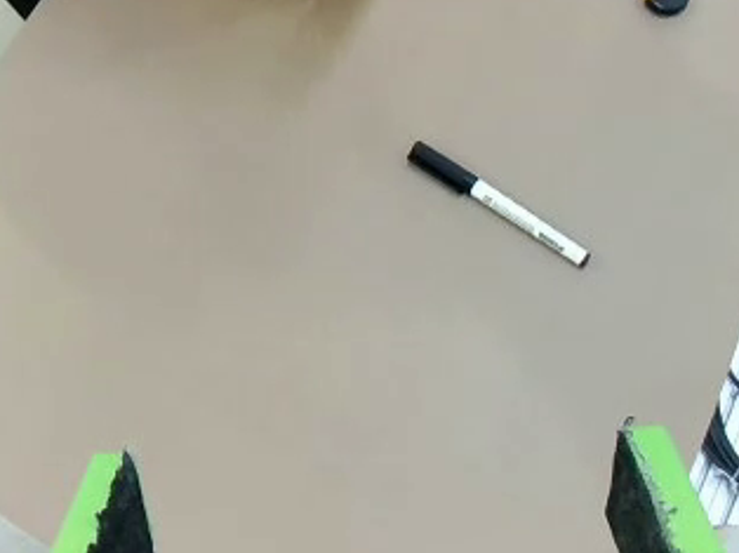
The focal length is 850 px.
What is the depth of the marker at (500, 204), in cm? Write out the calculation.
Real size ≈ 13.5 cm
Opposite edges: (413, 150), (589, 260)
Size in the image = √((589 - 413)² + (260 - 150)²) = 208 px
Depth = focal length · real size / size in the image = 850 · 13.5 / 208 = 55.2 cm
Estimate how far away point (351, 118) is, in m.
0.589
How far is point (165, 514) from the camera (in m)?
0.502
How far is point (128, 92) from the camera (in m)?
0.627
